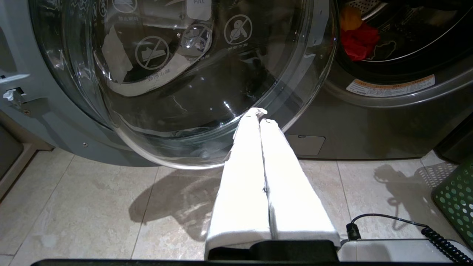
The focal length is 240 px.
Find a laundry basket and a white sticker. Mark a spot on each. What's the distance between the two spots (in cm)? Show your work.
Laundry basket: pixel (452, 195), depth: about 72.0 cm
White sticker: pixel (362, 88), depth: about 67.3 cm
Gap across the image: about 42.9 cm
Depth gap = 72.0 - 67.3 = 4.7 cm
Total distance = sqrt(gap across the image^2 + depth gap^2) = sqrt(42.9^2 + 4.7^2) = 43.2 cm
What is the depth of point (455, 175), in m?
0.705
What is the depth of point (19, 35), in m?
0.256
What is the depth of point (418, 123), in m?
0.743
